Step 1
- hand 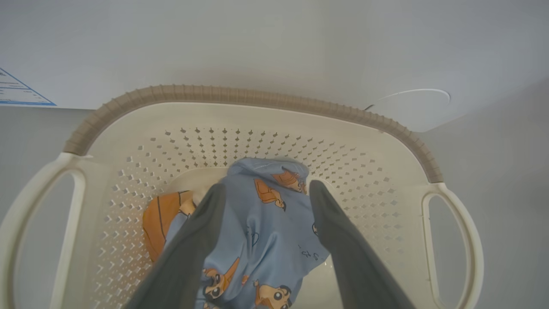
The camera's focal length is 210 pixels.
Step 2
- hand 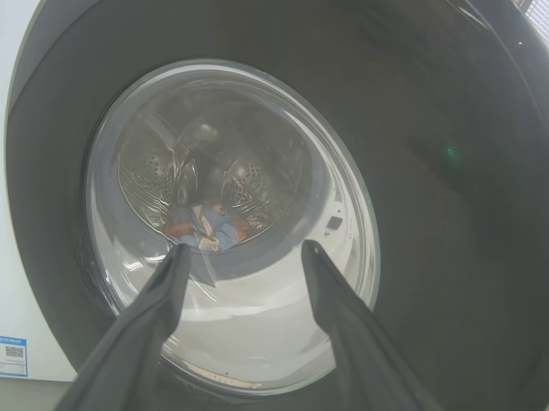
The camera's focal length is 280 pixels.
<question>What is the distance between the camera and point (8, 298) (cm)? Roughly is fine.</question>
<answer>36 centimetres.</answer>
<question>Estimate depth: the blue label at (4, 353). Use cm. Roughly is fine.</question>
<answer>41 centimetres.</answer>
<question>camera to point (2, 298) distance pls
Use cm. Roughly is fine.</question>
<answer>36 centimetres.</answer>
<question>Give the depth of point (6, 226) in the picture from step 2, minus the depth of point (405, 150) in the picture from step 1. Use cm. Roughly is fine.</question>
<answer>12 centimetres.</answer>
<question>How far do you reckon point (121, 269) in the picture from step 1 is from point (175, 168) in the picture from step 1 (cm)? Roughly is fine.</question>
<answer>10 centimetres.</answer>
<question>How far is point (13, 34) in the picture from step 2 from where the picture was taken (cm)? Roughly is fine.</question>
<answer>22 centimetres.</answer>
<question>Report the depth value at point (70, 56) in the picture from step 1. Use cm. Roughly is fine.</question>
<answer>16 centimetres.</answer>
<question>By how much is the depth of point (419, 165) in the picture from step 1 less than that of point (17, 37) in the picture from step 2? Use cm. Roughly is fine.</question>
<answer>3 centimetres.</answer>
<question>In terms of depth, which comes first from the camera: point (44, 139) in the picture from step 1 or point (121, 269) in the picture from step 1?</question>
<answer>Point (121, 269) in the picture from step 1.</answer>
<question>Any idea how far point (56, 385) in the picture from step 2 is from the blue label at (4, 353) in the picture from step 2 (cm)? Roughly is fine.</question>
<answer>12 centimetres.</answer>
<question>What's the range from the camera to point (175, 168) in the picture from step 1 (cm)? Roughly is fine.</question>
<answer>22 centimetres.</answer>
